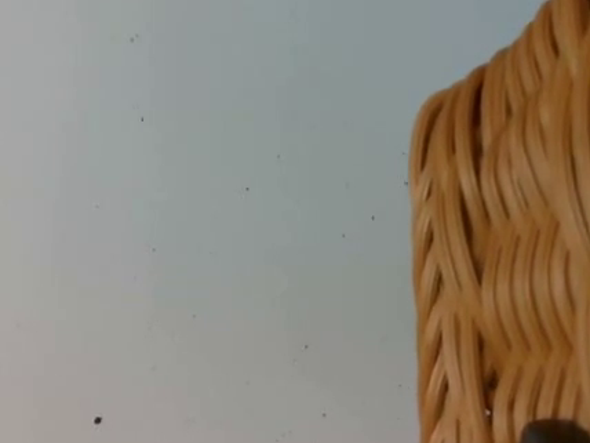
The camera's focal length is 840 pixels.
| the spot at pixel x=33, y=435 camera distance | 27.6 centimeters |
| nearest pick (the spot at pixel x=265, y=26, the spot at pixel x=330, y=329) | the spot at pixel x=330, y=329 |
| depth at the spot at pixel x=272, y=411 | 30.4 centimeters |
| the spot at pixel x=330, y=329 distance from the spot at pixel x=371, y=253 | 4.1 centimeters |
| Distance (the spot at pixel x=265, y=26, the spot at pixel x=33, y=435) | 20.6 centimeters |
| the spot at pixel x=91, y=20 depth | 36.2 centimeters |
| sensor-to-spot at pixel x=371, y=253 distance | 35.0 centimeters |
